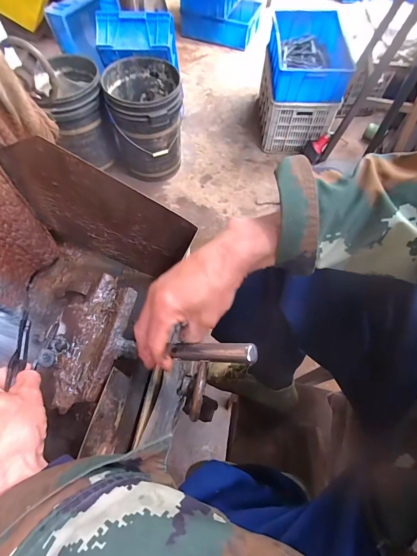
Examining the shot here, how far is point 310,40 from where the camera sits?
188.6 cm

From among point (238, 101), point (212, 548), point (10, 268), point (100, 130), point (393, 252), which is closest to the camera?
point (212, 548)

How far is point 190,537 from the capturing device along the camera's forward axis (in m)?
0.155

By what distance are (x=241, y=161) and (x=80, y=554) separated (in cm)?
201.0

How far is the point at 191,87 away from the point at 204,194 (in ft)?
3.404

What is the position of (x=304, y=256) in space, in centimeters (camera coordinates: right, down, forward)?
(8.7, -1.7, 27.5)

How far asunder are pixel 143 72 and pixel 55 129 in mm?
1275

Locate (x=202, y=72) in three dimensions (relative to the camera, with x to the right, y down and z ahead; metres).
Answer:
(-0.051, -1.509, 2.441)

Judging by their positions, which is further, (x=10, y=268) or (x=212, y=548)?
(x=10, y=268)

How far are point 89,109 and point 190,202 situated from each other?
644 millimetres

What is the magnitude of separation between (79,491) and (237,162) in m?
1.965

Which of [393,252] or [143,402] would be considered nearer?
[393,252]

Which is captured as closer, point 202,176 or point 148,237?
point 148,237

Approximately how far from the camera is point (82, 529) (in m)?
0.147

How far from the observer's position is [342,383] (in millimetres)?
414

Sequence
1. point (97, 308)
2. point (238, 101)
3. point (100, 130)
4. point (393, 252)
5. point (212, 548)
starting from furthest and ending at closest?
point (238, 101) > point (100, 130) > point (97, 308) > point (393, 252) > point (212, 548)

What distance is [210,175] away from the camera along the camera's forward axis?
73.68 inches

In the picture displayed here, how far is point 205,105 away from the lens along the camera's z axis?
219.2cm

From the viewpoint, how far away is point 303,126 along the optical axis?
5.922 ft

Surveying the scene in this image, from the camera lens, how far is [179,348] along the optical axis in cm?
31.4

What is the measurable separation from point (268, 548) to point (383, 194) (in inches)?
11.21

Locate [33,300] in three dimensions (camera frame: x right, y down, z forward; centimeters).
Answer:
(-34.0, 4.9, 55.8)

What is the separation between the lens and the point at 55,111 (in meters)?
1.436
